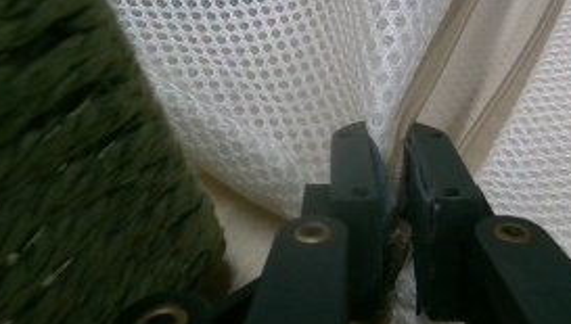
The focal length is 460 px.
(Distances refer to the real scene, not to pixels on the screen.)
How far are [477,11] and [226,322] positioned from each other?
158mm

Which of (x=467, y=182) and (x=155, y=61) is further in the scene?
(x=155, y=61)

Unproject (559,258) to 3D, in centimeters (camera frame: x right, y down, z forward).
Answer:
(3.9, 1.4, 6.1)

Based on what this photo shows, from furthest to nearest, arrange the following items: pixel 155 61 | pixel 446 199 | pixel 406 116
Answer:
pixel 155 61 → pixel 406 116 → pixel 446 199

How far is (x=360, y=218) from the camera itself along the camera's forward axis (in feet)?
0.259

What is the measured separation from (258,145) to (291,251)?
6.0 centimetres

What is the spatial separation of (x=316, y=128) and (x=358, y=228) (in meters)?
0.052

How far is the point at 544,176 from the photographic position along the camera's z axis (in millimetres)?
135

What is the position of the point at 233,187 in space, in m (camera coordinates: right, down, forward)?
(-0.014, 0.007, 0.128)

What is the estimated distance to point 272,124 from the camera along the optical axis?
0.434 ft

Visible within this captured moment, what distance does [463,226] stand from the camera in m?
0.076

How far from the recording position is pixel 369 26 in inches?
4.38

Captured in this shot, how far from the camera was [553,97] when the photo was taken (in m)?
0.158

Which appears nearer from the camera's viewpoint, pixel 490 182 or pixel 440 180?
pixel 440 180

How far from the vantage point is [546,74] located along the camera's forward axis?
16.3 centimetres

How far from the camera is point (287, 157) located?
122mm

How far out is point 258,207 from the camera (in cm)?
12.4

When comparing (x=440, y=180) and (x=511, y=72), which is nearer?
(x=440, y=180)

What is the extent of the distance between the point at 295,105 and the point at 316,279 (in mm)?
79

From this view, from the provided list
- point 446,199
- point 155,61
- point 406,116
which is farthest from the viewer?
point 155,61

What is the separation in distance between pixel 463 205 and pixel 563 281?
2.1cm

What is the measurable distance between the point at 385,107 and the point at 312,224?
0.040 metres

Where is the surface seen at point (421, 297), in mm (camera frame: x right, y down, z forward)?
(25, 25, 84)
